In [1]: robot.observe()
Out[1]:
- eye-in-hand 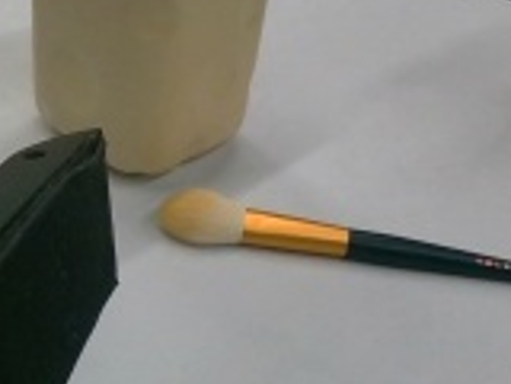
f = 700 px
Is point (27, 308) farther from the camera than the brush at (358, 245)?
no
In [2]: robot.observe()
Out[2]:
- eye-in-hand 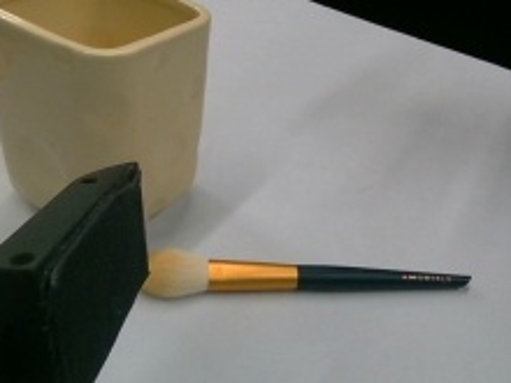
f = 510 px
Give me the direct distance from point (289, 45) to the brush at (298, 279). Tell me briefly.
Approximately 31.4 cm.
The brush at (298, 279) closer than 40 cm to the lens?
yes
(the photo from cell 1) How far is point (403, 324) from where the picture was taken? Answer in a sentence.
The camera is 28.1 cm from point (403, 324).
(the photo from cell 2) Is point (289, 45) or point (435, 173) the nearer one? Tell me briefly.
Point (435, 173), it seems.
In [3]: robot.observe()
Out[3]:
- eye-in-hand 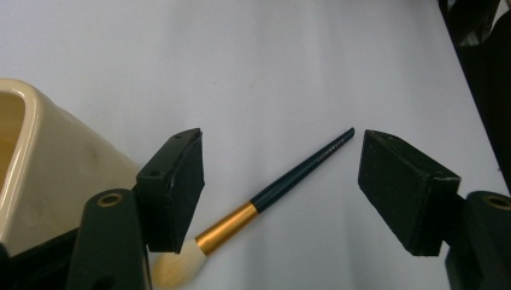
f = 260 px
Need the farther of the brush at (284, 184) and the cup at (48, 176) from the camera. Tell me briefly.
The brush, I'd say.
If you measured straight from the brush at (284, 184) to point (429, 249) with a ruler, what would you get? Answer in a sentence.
I'd say 12.3 cm.
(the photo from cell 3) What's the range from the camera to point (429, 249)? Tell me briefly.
About 7.5 cm from the camera.
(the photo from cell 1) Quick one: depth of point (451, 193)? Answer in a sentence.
Its depth is about 36.0 cm.
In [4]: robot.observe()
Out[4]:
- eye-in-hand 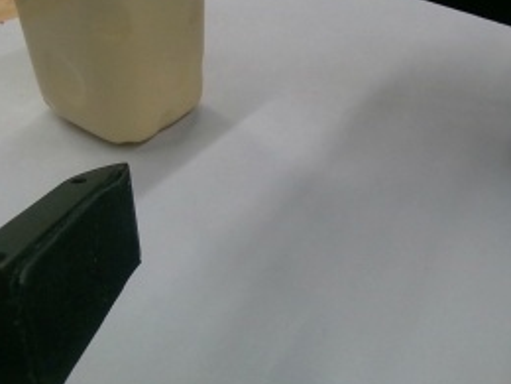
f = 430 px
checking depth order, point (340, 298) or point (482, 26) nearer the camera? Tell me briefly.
Looks like point (340, 298).
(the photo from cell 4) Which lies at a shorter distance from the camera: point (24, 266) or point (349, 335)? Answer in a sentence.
Point (24, 266) is nearer.
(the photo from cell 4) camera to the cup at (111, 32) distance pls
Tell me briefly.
Around 22.1 cm.
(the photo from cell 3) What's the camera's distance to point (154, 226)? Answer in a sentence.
The camera is 7.3 cm from point (154, 226).
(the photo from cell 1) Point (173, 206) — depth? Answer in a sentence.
That's 29.7 cm.
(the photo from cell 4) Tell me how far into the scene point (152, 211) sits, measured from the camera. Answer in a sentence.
It's roughly 24.4 cm from the lens.
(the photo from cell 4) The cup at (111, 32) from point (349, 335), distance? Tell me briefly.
Just about 19.0 cm.
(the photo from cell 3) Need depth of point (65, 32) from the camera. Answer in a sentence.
Point (65, 32) sits about 24.6 cm away.
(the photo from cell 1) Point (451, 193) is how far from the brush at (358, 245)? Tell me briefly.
Just about 8.5 cm.
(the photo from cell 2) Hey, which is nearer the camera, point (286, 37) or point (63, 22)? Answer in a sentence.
Point (63, 22) is closest.
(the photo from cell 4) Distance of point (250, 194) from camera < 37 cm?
yes
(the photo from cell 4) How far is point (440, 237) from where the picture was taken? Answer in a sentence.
I'd say 24.6 cm.
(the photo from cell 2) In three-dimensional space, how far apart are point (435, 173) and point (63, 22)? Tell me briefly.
Around 26.5 cm.
